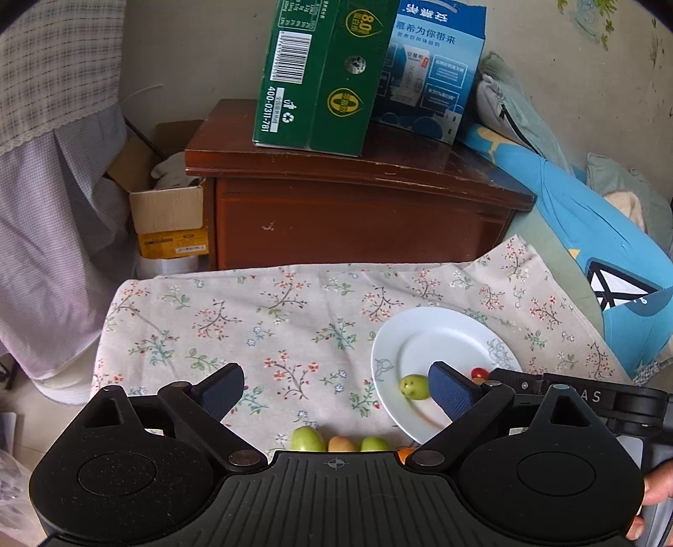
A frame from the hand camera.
### Depth of pixel (359,272) from the viewer? [m] No need to be exact. Leave out the unit.
0.43

### Let me check the distance from pixel (217,256) to the floral tablecloth at (261,320). [m] No need to be exact. Leave out the unit.
0.11

### Compute the depth of the floral tablecloth at (261,320) in camera coordinates. [m] No need to be exact. Leave out the unit.
0.35

